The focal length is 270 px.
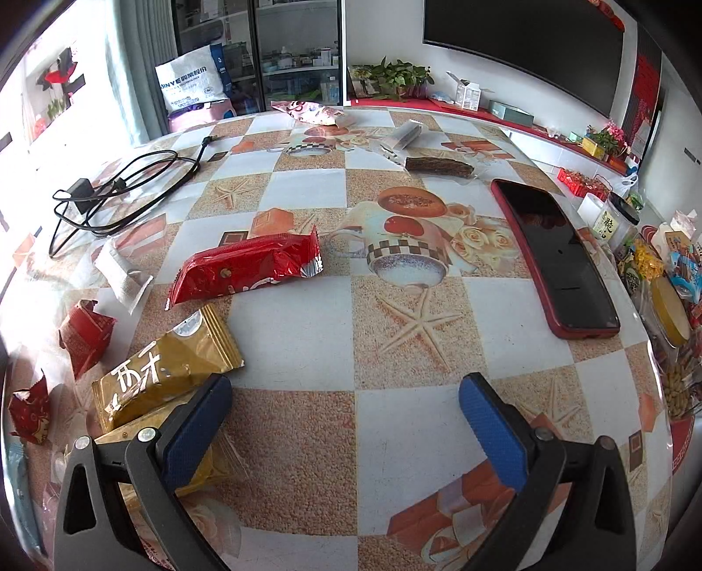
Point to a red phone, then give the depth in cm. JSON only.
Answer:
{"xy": [554, 257], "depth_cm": 15.3}

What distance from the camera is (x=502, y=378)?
114mm

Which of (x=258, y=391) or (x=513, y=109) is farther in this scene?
(x=513, y=109)

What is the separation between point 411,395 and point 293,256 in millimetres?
91

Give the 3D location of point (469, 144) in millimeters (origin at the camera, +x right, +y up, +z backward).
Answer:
(157, 195, -275)

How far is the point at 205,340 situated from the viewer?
0.116 metres

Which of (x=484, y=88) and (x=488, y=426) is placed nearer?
(x=488, y=426)

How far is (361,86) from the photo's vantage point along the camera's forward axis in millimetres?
1021

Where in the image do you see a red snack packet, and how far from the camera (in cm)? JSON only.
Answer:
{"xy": [246, 268], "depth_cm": 13.7}

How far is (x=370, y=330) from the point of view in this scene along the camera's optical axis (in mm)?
131

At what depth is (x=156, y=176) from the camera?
24.6 cm

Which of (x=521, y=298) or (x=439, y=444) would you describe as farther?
(x=521, y=298)

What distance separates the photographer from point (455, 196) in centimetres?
20.1

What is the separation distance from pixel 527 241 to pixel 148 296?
0.266m

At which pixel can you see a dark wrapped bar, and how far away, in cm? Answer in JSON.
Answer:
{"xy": [438, 166], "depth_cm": 21.7}

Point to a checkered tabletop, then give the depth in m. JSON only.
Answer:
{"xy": [307, 333], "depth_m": 0.130}

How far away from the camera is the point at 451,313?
13.7 cm

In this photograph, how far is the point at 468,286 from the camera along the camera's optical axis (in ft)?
0.483

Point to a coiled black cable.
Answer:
[118,188]

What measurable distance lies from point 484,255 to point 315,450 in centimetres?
15.3

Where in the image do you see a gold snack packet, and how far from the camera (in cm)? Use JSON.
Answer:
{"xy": [162, 374], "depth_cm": 10.1}

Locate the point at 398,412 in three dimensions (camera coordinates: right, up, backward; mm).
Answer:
(23, -48, -107)

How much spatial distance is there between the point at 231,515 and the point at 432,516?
0.261 ft
